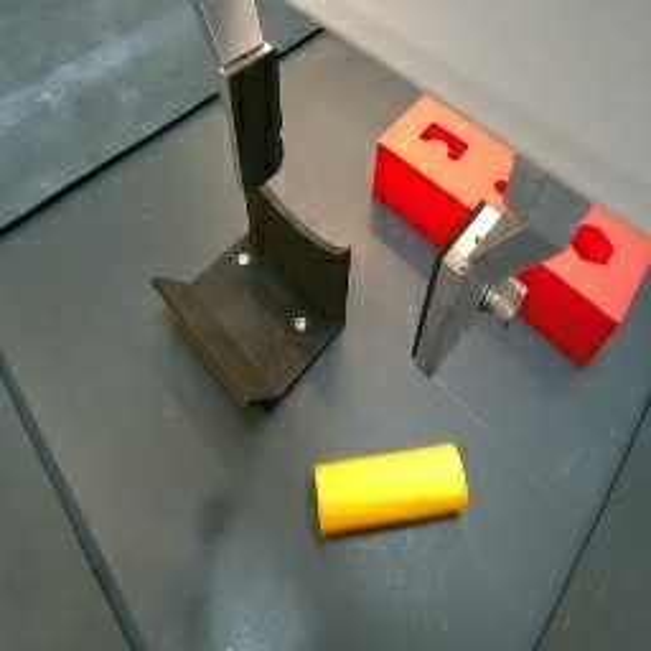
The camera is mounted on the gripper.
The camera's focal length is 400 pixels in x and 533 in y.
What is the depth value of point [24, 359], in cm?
32.8
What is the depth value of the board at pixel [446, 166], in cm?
36.0
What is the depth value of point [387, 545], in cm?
26.8
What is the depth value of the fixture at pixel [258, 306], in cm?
34.3
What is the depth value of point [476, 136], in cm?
37.9
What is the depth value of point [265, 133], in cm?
16.5
